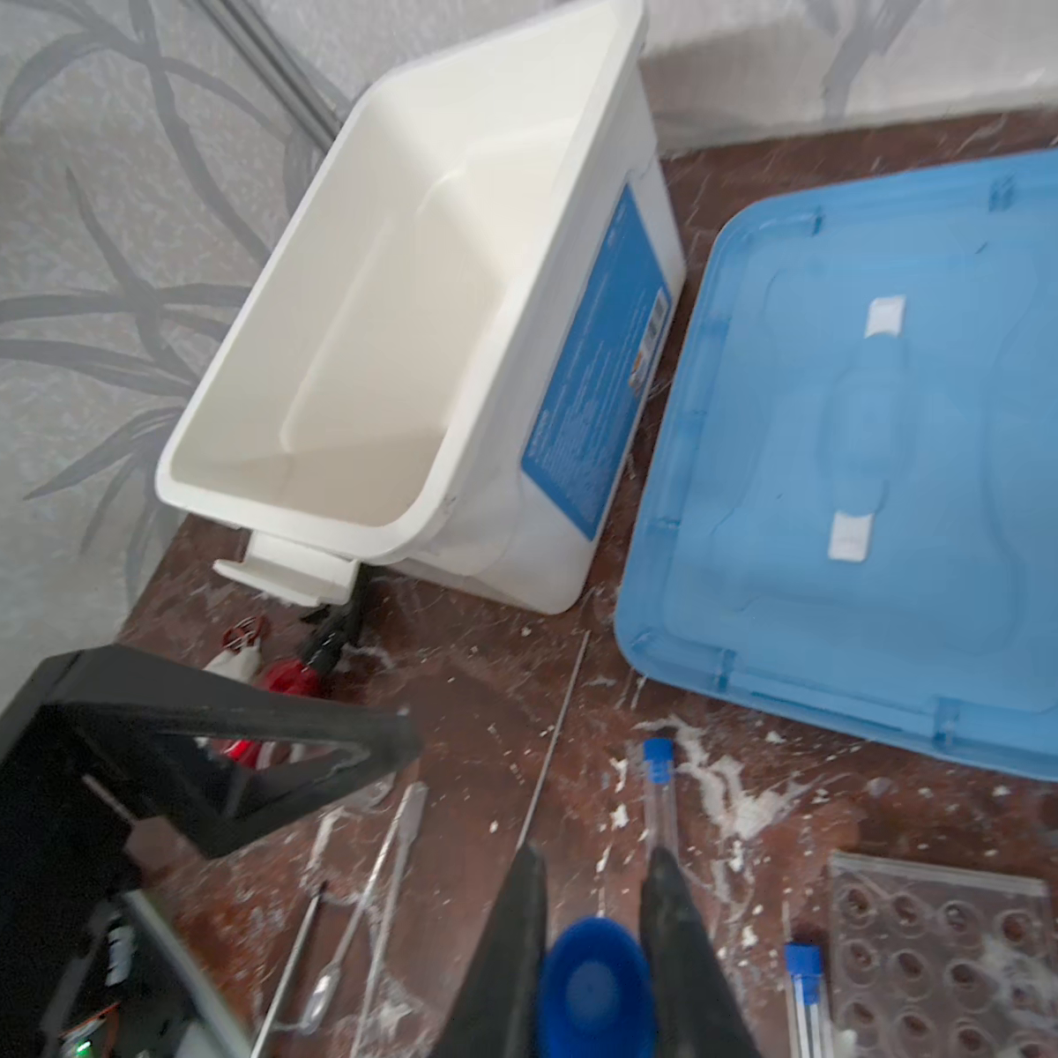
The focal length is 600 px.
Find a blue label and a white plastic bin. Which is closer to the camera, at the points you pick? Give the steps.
Blue label: pixel (575, 450), depth ~ 35.0 cm
White plastic bin: pixel (416, 406), depth ~ 48.9 cm
Depths: 35.0 < 48.9
Closer: blue label
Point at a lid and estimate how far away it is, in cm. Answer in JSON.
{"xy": [892, 570], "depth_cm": 31.3}
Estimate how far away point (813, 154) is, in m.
0.456
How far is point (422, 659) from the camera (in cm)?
43.8
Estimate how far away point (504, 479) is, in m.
0.293
